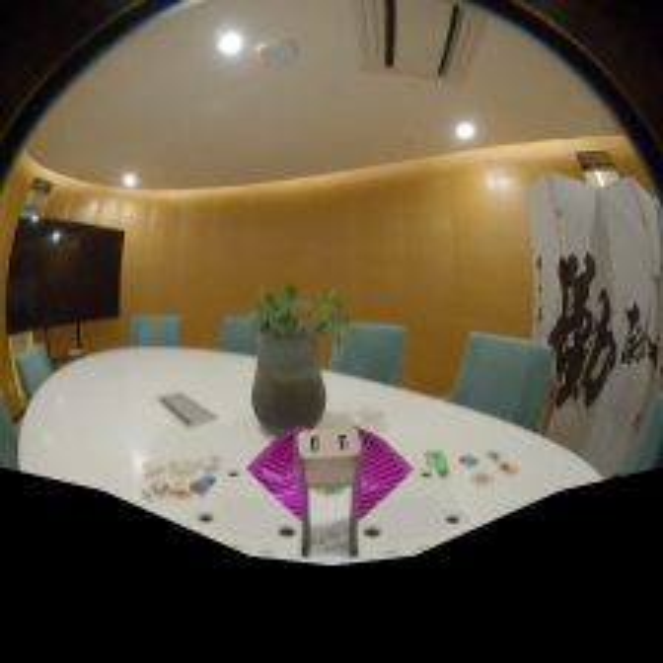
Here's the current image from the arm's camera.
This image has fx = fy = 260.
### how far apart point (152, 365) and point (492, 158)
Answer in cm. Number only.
329

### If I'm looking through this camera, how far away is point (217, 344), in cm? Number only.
314

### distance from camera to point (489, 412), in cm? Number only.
100

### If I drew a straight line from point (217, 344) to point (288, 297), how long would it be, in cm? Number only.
287

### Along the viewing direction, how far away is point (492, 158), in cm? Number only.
174

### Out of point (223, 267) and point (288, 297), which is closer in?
point (288, 297)

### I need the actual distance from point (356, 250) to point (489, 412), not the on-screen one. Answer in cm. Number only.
233

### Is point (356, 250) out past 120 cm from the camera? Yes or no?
yes

